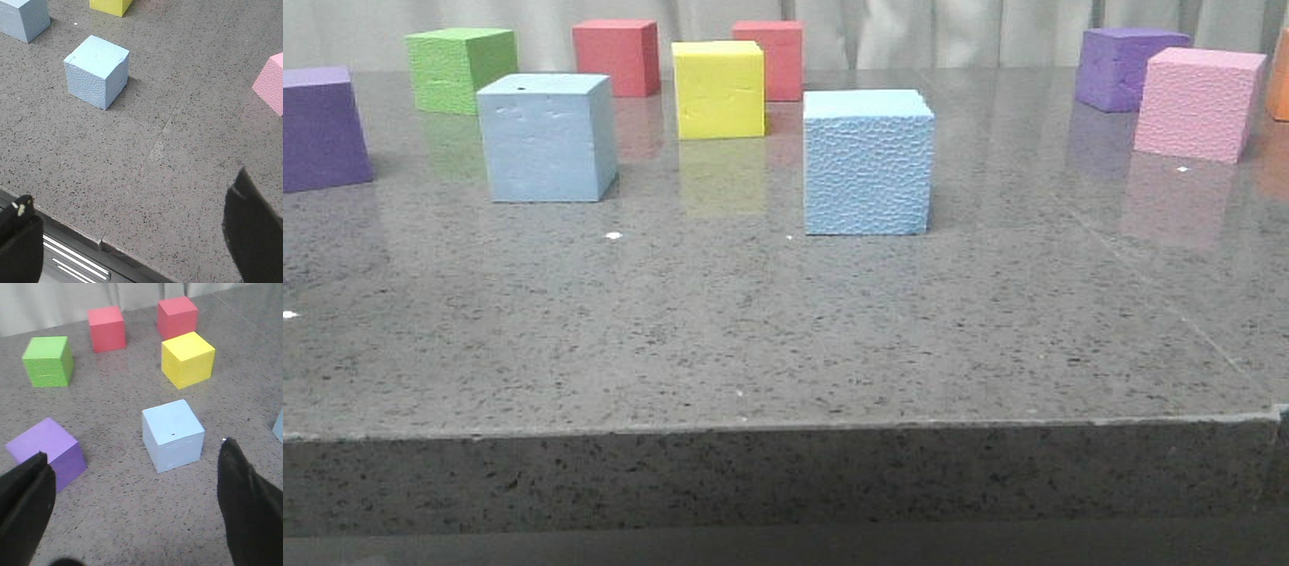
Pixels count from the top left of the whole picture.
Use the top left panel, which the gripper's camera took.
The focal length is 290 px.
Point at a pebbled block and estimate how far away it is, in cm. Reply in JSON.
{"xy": [96, 71], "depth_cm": 34.7}
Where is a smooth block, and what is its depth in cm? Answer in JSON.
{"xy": [20, 18], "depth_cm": 42.1}
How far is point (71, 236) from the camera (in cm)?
31.4
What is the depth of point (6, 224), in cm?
9.0
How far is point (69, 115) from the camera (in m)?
0.38
